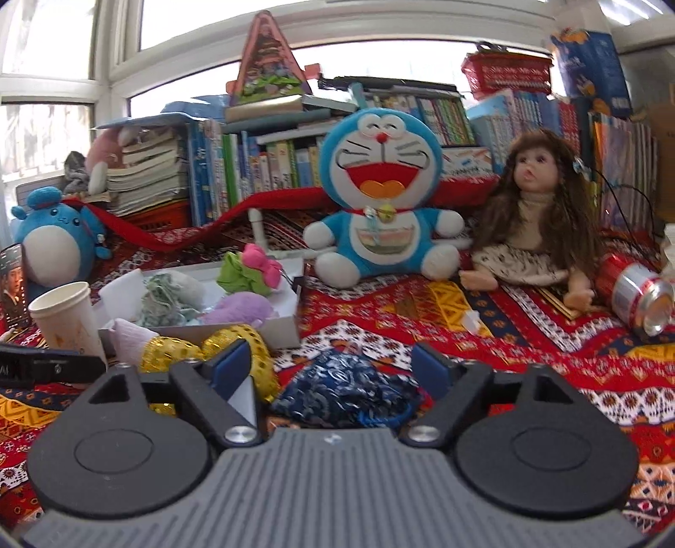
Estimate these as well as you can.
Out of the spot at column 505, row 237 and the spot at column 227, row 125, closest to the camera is the spot at column 505, row 237.
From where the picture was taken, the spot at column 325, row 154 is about forty-one centimetres away.
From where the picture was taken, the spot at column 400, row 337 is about twenty-nine centimetres away.
